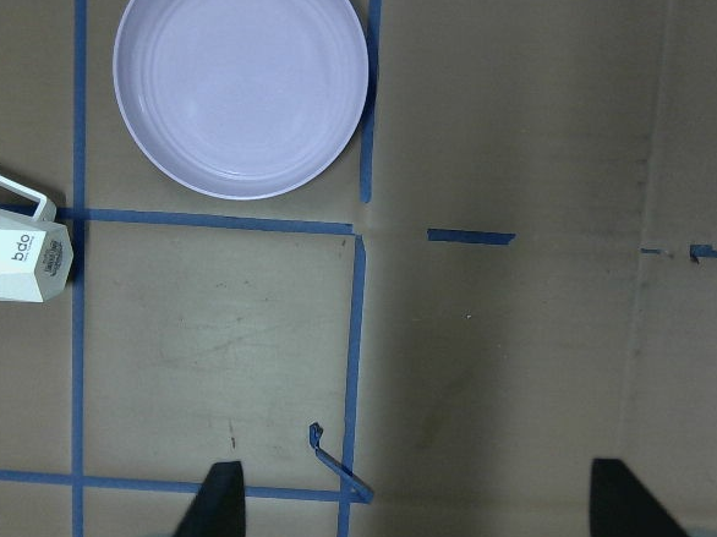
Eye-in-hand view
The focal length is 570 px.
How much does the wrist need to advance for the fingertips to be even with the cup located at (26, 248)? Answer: about 26.9 centimetres
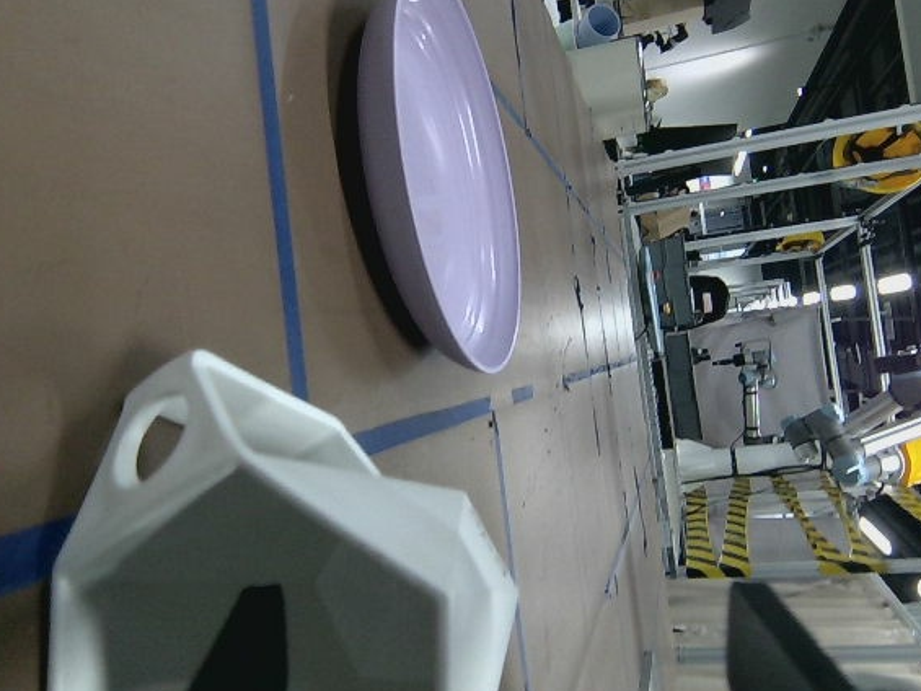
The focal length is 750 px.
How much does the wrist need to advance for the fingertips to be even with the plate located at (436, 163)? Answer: about 25.2 centimetres
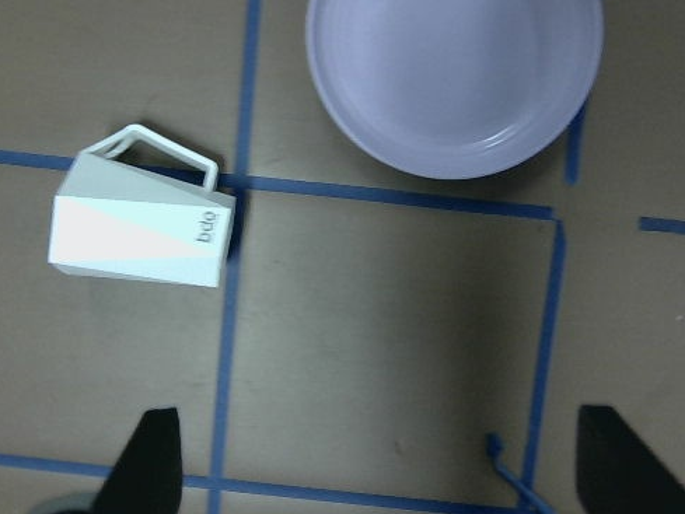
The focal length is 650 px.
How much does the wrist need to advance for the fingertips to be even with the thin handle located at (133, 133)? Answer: about 31.1 centimetres
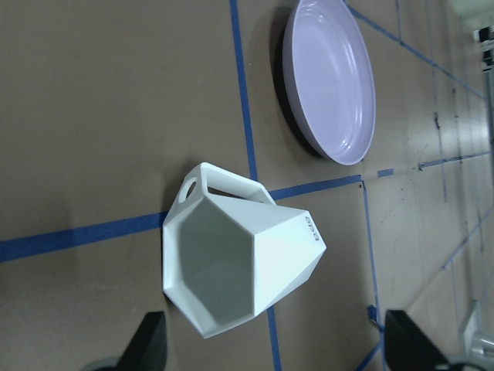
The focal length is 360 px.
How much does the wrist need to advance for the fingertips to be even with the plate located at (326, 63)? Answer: about 29.0 centimetres
